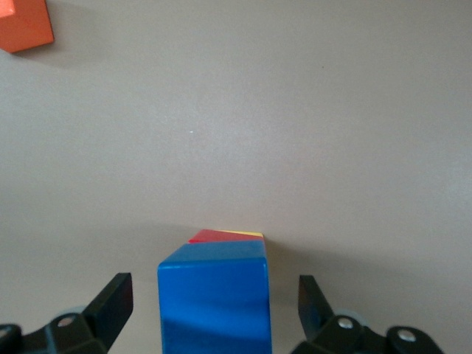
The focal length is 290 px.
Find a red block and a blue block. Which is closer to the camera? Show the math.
Red block: pixel (25, 23), depth: about 25.1 cm
Blue block: pixel (214, 283), depth: about 12.8 cm
Depths: 12.8 < 25.1
Closer: blue block
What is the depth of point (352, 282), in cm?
26.2
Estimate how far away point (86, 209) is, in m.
0.28
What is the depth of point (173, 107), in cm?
27.5
